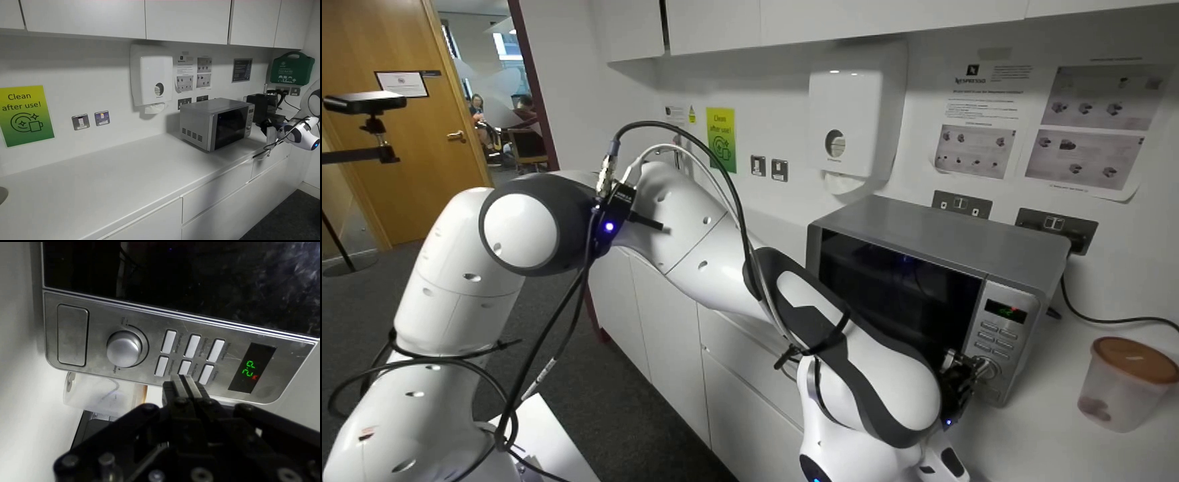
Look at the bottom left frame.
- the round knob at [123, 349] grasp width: 1.2 inches
